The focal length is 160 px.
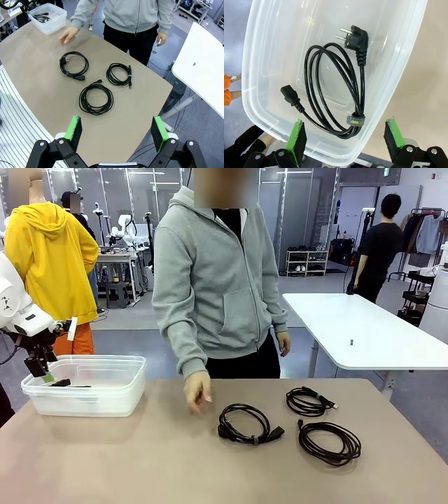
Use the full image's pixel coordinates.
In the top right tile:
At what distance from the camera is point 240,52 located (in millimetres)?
1516

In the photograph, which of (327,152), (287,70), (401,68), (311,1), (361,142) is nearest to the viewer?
(401,68)

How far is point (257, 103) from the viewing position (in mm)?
262

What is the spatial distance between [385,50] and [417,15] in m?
0.117

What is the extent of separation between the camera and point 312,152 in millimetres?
227

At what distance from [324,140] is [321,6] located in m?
0.232

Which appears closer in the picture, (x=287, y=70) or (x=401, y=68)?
(x=401, y=68)

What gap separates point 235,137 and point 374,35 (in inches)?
104.09

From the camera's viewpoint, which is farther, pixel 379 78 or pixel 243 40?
pixel 243 40

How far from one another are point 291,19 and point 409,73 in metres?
0.231

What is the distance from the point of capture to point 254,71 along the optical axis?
0.785ft

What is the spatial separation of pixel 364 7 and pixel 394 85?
15.2cm

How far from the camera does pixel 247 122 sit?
1.852m

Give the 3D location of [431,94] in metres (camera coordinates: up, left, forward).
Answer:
(-0.019, -0.176, 0.258)

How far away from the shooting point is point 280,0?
21.8 cm

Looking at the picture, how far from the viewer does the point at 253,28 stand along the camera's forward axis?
0.666 feet

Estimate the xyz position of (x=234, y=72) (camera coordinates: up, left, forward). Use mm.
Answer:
(137, 1211, 1628)

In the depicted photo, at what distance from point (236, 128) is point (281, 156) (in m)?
2.472

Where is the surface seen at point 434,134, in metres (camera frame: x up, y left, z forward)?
(-0.106, -0.203, 0.277)

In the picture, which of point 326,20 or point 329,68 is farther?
point 329,68

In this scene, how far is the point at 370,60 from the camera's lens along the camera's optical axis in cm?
26.9

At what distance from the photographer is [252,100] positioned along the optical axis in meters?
0.252

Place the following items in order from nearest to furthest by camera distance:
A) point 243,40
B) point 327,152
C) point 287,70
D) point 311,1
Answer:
point 327,152 < point 311,1 < point 287,70 < point 243,40
